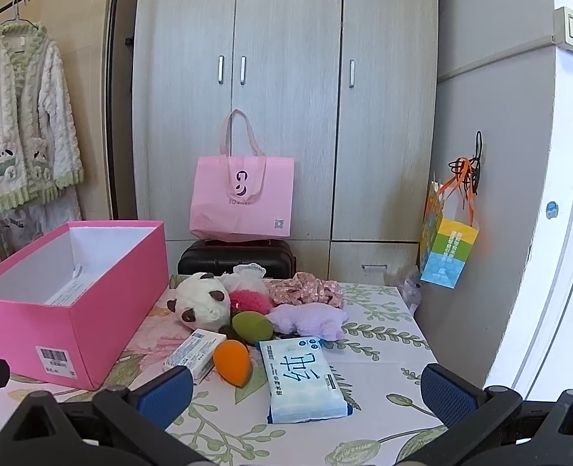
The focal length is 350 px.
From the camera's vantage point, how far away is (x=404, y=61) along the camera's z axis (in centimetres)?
108.1

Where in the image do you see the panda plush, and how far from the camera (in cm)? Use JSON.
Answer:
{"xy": [202, 303], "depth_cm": 42.7}

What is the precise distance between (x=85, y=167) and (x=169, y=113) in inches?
17.69

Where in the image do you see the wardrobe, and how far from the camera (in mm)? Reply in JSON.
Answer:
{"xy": [286, 93], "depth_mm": 1111}

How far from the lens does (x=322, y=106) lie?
1.130 meters

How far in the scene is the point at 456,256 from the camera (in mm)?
835

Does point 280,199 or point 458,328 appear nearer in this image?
point 458,328

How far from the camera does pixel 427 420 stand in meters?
0.303

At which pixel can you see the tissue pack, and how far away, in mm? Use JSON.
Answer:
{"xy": [305, 379], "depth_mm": 345}

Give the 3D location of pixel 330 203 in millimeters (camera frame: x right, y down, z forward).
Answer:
(151, -103, 1232)

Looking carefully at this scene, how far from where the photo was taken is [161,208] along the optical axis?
1210mm

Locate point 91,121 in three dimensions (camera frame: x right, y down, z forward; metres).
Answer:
(-0.757, -0.461, 1.194)

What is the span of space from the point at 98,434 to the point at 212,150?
1.154 m

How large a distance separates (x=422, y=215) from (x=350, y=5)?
80.8 centimetres

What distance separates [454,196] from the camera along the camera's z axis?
874 millimetres

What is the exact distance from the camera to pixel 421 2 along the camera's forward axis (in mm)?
1008

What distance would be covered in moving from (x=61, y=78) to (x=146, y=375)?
1202 mm

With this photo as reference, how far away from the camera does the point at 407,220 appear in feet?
4.133

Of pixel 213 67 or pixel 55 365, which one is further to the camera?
pixel 213 67

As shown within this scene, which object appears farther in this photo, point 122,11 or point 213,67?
point 122,11
